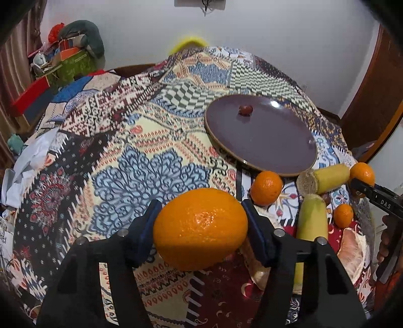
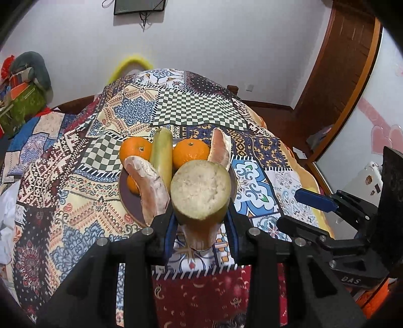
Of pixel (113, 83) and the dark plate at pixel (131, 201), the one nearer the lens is the dark plate at pixel (131, 201).
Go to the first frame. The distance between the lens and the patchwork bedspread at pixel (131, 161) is 16.1 centimetres.
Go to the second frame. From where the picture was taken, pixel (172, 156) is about 24.2 centimetres away.
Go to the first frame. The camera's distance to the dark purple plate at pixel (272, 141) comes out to 22.7 centimetres.
